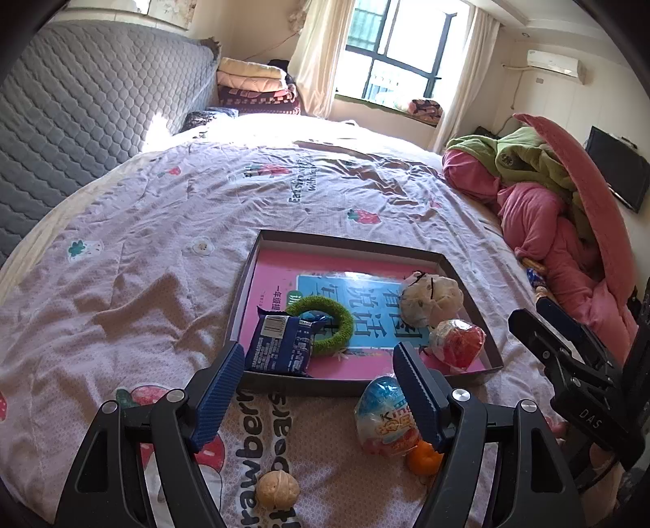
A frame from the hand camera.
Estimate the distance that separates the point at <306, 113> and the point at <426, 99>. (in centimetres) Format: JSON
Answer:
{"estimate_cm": 144.6}
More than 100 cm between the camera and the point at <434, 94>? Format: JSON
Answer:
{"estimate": true}
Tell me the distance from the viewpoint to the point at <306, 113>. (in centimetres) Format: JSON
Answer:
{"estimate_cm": 208.3}
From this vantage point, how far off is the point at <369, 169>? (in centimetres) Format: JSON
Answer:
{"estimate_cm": 68.5}
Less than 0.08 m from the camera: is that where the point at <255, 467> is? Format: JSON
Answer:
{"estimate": false}
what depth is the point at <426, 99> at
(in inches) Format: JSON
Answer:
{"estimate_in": 85.5}
